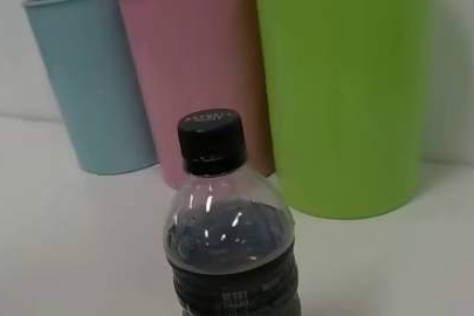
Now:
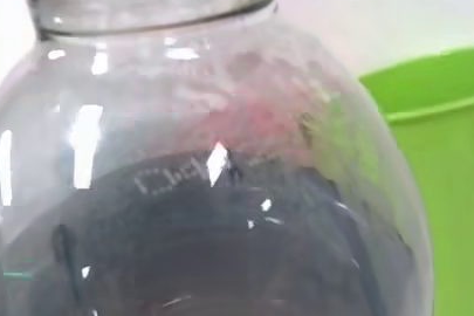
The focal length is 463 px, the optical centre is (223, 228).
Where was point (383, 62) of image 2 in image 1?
out of view
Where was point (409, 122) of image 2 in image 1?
out of view
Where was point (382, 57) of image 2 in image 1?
out of view
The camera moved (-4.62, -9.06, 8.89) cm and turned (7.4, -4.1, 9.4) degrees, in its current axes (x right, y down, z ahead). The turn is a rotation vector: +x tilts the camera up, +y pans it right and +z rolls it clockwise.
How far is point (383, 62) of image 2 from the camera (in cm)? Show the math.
Match in image 1: out of view, so can't triangulate
Estimated depth ≈ 42.5 cm
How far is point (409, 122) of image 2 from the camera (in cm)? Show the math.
Match in image 1: out of view, so can't triangulate
Estimated depth ≈ 27.6 cm
